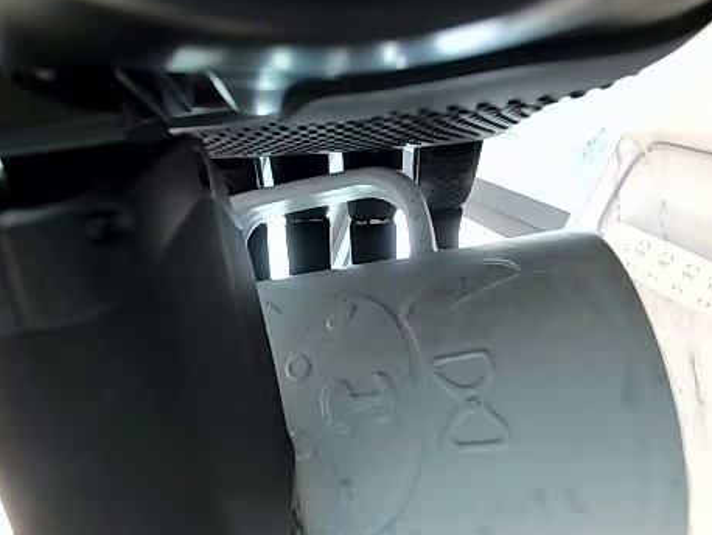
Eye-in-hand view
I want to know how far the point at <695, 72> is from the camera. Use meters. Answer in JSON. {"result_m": 0.515}
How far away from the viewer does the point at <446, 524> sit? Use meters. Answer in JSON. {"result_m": 0.080}
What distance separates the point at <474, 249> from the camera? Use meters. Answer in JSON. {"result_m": 0.100}
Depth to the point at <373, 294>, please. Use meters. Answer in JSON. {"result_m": 0.094}
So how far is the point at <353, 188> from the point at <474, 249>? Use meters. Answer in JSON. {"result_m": 0.032}
